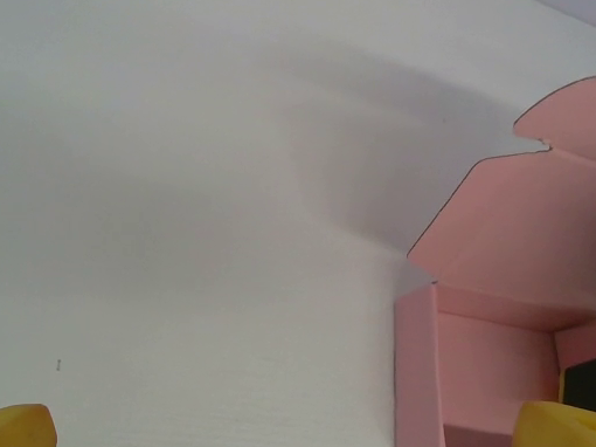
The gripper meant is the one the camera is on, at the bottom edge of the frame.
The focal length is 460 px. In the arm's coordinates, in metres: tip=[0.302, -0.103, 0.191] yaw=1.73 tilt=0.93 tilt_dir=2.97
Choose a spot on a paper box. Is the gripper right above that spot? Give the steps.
Paper box: pixel (533, 249)
Spot straight below the gripper: (148, 442)
Offset right in the image ≈ 0.190 m
Offset up in the image ≈ 0.101 m
Image right, in the arm's axes = (cos(yaw), sin(yaw)) = (cos(1.73), sin(1.73)) = (-0.159, 0.987)
Image up, in the arm's axes = (-sin(yaw), cos(yaw)) = (-0.987, -0.159)
Move = offset right · image right + offset up · image up = 0.190 · (-0.159, 0.987) + 0.101 · (-0.987, -0.159) = (-0.130, 0.171) m
New position = tip + move = (0.302, -0.103) + (-0.130, 0.171) = (0.172, 0.068) m
Length of the move = √((-0.130)² + 0.171²) = 0.215 m
Lined up (within 0.02 m)? 0.215 ≥ 0.02, so no
